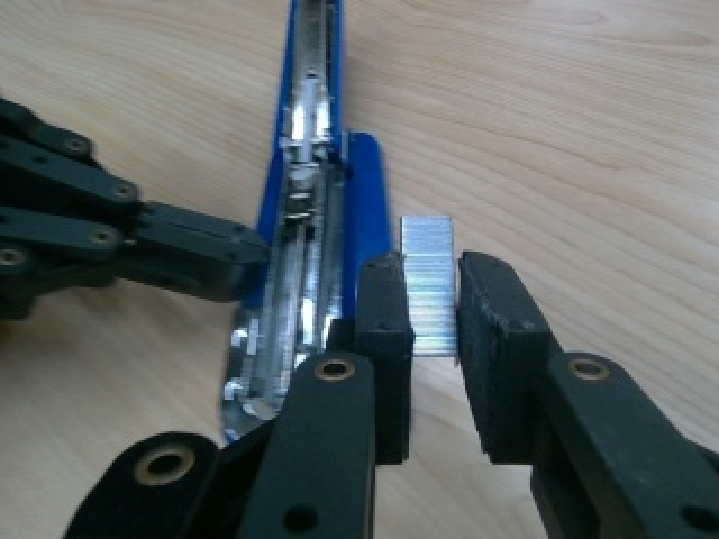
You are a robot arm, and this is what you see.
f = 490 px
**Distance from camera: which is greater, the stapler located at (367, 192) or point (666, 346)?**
The stapler located at (367, 192), it's more distant.

